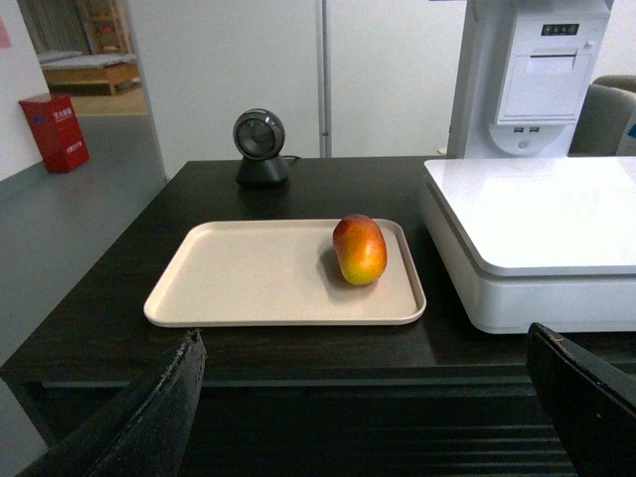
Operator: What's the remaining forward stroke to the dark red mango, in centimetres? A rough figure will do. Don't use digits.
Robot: thirty centimetres
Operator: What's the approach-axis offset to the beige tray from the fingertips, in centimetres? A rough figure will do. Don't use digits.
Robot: thirty-three centimetres
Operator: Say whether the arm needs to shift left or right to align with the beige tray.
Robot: left
